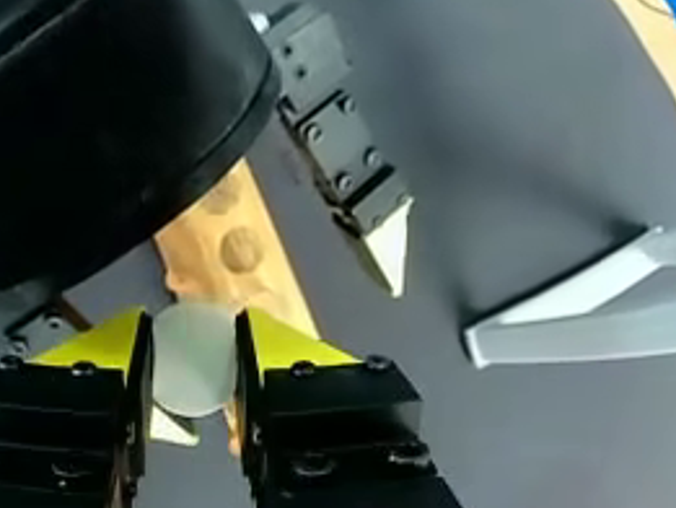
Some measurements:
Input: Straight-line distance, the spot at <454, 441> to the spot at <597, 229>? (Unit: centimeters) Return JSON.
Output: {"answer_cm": 16.5}
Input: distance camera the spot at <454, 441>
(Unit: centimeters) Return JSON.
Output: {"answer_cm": 33.3}
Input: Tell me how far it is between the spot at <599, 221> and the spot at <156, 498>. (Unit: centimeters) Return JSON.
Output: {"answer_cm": 33.7}
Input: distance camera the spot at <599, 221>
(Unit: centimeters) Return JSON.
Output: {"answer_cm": 35.2}
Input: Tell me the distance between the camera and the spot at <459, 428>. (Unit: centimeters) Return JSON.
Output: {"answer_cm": 33.5}
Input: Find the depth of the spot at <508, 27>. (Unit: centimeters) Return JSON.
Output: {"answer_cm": 35.9}
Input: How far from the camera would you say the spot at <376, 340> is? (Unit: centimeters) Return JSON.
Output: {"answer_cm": 33.3}
